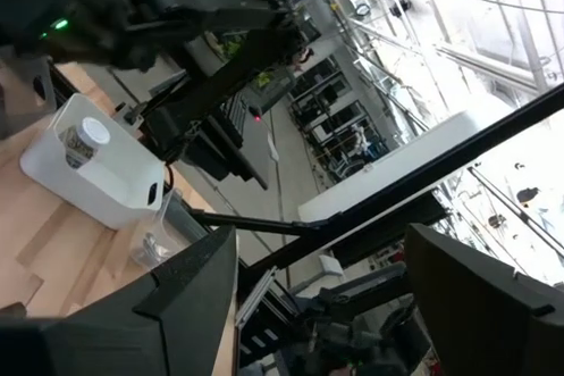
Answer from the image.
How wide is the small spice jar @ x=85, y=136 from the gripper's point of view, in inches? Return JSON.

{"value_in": 2.4}

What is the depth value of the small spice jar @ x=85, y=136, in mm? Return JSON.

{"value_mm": 488}

